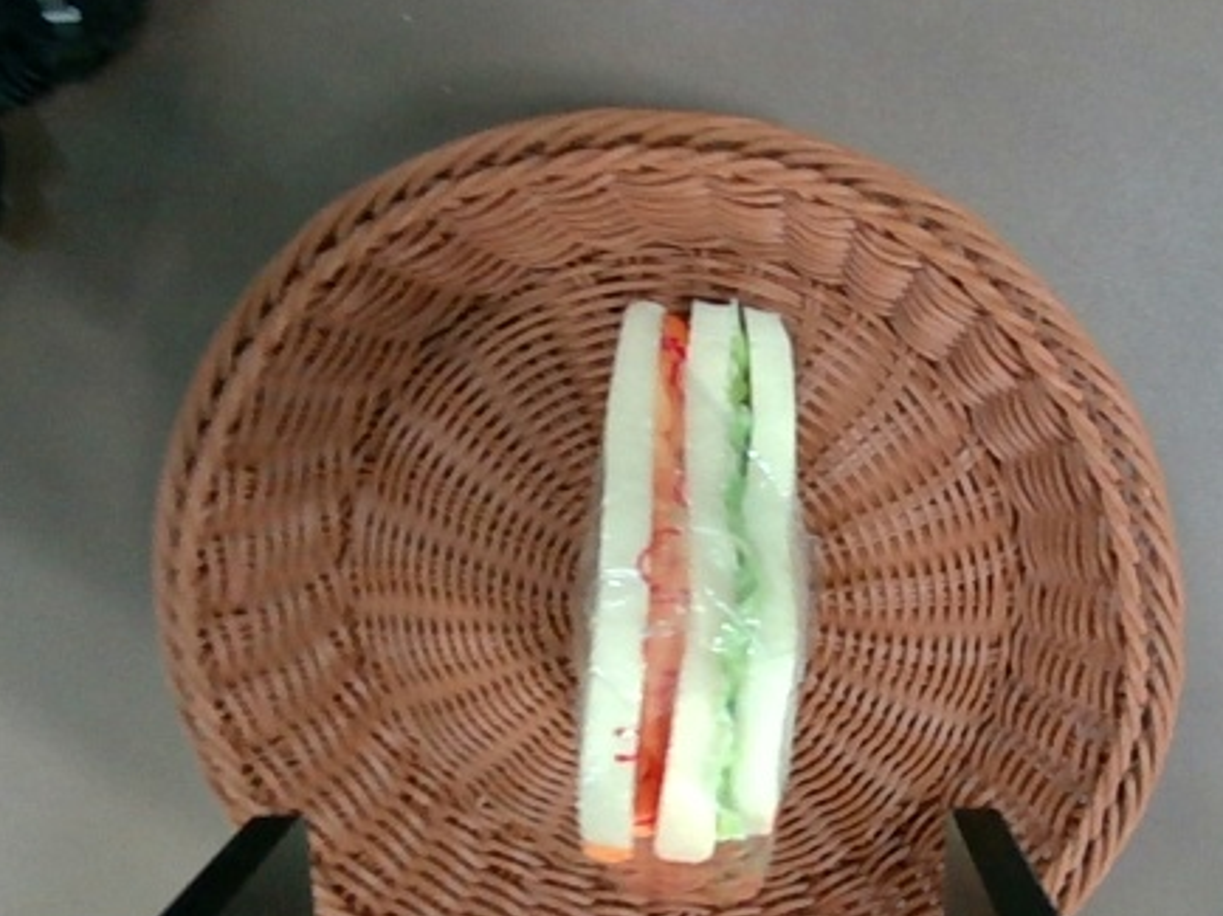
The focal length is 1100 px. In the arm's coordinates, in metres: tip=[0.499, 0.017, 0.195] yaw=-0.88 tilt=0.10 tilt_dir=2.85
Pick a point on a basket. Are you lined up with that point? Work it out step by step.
Basket: pixel (376, 497)
Where the gripper would land: (752, 592)
Error right in the image ≈ -0.128 m
Error up in the image ≈ 0.003 m
Image right, in the arm's axes = (cos(yaw), sin(yaw)) = (cos(-0.88), sin(-0.88)) = (0.637, -0.771)
Image up, in the arm's axes = (-sin(yaw), cos(yaw)) = (0.771, 0.637)
Move = error right × image right + error up × image up = -0.128 × (0.637, -0.771) + 0.003 × (0.771, 0.637) = (-0.079, 0.101) m
Target = tip + move = (0.499, 0.017) + (-0.079, 0.101) = (0.420, 0.118) m
Distance to move = √((-0.079)² + 0.101²) = 0.128 m
Lined up (within 0.02 m)? 0.128 ≥ 0.02, so no
